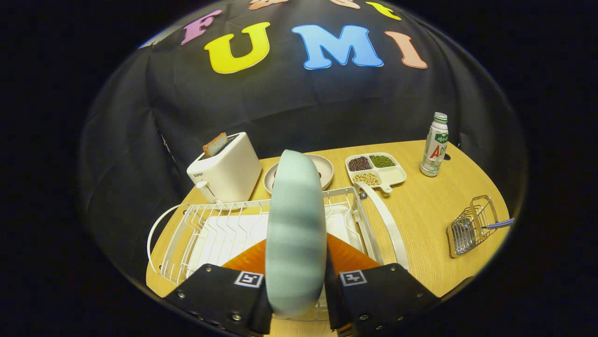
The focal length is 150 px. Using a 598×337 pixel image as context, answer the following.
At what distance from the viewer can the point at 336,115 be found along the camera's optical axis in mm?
600

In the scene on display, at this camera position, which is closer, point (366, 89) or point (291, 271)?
point (291, 271)

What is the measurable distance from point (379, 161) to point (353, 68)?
466mm

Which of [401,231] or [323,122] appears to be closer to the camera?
[401,231]

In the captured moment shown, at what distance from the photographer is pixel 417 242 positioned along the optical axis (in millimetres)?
197

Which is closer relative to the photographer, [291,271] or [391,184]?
[291,271]

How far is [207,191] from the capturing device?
0.32m

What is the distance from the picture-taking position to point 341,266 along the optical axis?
7.9 cm

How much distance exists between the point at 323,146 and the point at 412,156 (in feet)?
1.28

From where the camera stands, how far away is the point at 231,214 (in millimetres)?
356

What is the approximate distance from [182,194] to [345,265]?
1031 mm

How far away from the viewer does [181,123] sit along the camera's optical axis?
0.57 m

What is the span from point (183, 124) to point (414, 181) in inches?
40.02

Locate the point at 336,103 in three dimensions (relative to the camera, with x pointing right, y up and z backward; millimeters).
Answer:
(139, 343, -569)

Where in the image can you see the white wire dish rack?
(210, 234)

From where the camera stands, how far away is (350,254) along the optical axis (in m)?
0.09

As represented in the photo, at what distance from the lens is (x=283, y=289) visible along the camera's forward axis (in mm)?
57

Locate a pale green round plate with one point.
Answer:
(295,234)

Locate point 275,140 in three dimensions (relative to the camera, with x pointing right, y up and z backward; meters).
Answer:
(-0.124, 0.176, -0.670)
